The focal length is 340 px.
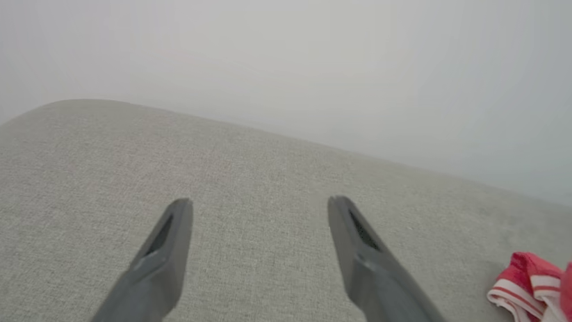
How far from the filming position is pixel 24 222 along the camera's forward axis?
0.782ft

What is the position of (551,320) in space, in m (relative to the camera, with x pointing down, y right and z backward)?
(0.105, 0.175, -0.230)

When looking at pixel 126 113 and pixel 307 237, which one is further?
pixel 126 113

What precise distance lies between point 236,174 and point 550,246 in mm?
296

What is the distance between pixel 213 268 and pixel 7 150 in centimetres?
24.7

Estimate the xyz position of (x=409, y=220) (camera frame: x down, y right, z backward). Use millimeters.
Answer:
(53, 111, -315)

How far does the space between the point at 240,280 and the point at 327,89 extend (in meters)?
0.421

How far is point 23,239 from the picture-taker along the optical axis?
0.226 metres

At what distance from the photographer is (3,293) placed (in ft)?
0.631

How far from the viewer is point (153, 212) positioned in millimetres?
271

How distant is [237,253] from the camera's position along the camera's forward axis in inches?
9.92

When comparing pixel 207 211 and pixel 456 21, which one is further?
pixel 456 21

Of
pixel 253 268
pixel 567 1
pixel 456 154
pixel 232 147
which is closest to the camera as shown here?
pixel 253 268

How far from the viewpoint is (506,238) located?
317 millimetres

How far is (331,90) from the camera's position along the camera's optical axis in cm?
58.7

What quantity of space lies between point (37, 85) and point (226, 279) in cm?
57.3

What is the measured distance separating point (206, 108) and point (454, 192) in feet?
1.361

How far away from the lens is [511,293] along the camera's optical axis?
0.255 meters

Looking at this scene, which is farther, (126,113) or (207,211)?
(126,113)

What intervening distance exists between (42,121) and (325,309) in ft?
1.204

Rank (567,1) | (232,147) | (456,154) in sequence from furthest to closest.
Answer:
(456,154)
(567,1)
(232,147)

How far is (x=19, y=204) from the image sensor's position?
0.251 metres

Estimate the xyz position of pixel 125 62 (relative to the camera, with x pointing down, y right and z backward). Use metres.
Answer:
(-0.168, -0.270, -0.557)
